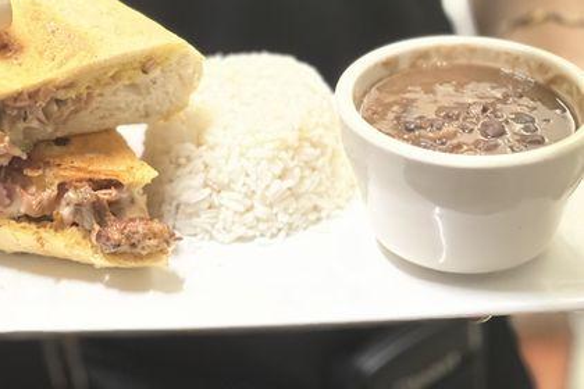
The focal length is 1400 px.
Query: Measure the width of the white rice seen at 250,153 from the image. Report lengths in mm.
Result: About 84 mm
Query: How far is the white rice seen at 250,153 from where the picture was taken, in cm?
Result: About 56.9 cm
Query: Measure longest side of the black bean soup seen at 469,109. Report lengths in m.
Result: About 0.079 m
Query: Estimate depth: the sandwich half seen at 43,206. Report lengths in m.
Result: About 0.535 m
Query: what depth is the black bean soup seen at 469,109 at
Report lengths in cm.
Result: About 51.8 cm
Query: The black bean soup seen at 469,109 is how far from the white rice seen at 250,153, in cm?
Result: About 9.6 cm
